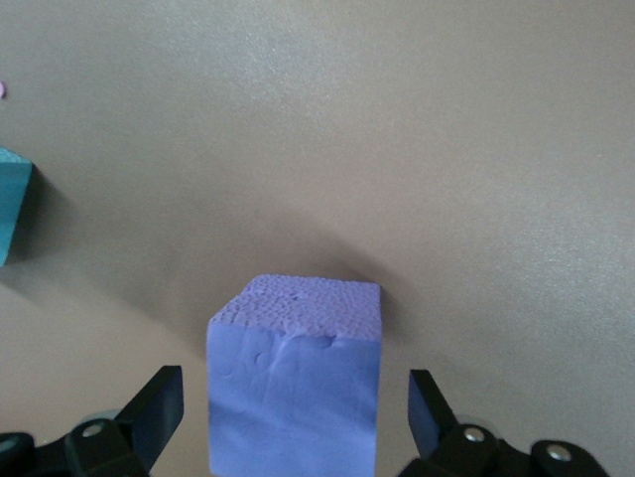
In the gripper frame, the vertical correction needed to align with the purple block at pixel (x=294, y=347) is 3.1 centimeters up.
